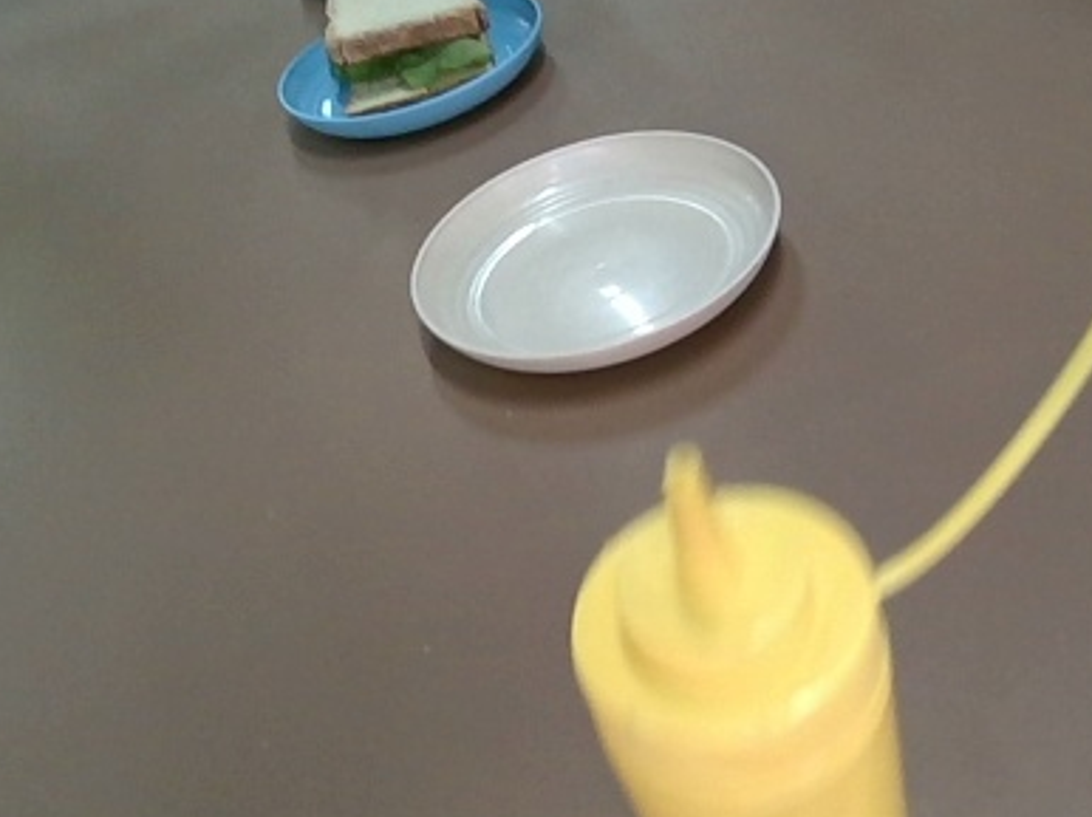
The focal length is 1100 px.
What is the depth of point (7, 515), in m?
0.556
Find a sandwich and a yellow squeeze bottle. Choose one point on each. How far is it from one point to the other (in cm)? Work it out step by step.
Sandwich: pixel (408, 24), depth ≈ 74.4 cm
Yellow squeeze bottle: pixel (745, 750), depth ≈ 19.5 cm
Offset in the image plane ≈ 42.6 cm
Depth offset = 74.4 - 19.5 = 54.9 cm
Distance = √(offset in the image plane² + depth offset²) = √(42.6² + 54.9²) = 69.5 cm
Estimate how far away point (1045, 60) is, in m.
0.639
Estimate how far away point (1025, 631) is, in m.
0.385
